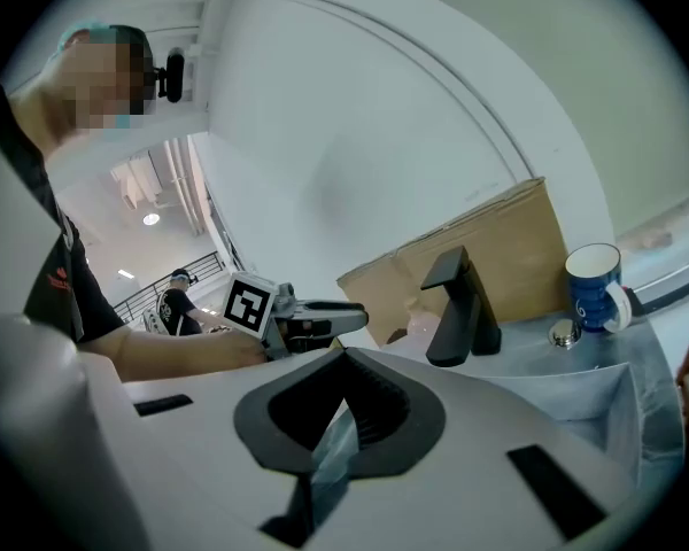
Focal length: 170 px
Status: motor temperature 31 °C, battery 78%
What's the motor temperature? 31 °C
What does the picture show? A fisheye view past a gripper shows a sink with a black faucet, a blue mug and a piece of cardboard, with a person standing on the left holding a device with a square black-and-white marker.
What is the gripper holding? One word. Nothing
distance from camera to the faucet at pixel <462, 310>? 18.6 cm.
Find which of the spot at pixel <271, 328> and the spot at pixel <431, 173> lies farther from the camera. The spot at pixel <431, 173>.
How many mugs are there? Just one
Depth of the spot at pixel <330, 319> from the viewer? 22.6 cm.
